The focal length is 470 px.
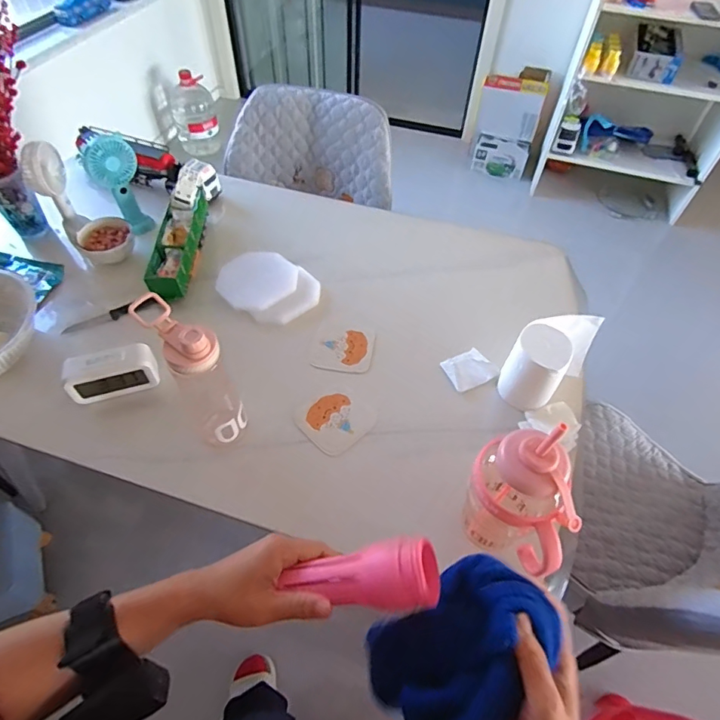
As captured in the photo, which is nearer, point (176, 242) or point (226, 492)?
point (226, 492)

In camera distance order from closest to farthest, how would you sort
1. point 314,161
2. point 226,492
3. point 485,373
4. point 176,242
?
point 226,492
point 485,373
point 176,242
point 314,161

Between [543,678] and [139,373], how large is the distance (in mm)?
688

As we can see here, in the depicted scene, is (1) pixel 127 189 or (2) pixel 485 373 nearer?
(2) pixel 485 373

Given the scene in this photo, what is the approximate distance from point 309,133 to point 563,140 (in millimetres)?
1419

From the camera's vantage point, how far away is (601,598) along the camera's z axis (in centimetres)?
87.1

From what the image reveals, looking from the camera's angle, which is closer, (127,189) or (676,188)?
(127,189)

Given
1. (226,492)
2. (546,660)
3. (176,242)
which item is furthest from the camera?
(176,242)

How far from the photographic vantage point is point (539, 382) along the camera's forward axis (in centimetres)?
71.7

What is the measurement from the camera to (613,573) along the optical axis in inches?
36.00

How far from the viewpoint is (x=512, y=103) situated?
2.26m

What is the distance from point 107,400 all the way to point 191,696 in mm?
800

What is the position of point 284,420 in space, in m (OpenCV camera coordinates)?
(-0.123, 0.100, 0.770)

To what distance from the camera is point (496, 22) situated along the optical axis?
2.15m

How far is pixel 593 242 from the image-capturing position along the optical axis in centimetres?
237.8

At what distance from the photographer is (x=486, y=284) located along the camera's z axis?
95.6cm

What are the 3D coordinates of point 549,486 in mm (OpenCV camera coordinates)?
(197, 131, 487)

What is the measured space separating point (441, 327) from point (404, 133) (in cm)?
211.6

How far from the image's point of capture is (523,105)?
7.376 feet

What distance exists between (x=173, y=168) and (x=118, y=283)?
30.7 cm

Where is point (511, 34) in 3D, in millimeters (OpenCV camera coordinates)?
(696, -1498, 2162)

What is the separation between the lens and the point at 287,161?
4.071ft

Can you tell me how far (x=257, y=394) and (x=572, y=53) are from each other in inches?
88.45
